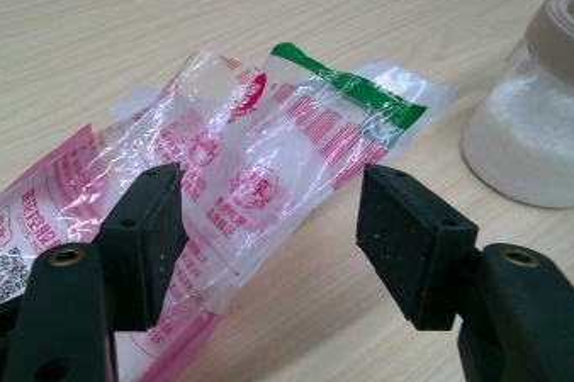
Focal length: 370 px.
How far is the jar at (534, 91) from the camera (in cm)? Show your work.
Actual size ≈ 10.0 cm
Endpoints: (534, 17), (534, 204)
Apparent size = 204 − 17 = 187 px
Distance = focal length × actual size ÷ apparent size = 370 × 10.0 ÷ 187 = 19.8 cm
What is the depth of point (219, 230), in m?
0.148
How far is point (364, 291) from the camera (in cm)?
18.6
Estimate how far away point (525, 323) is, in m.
0.055
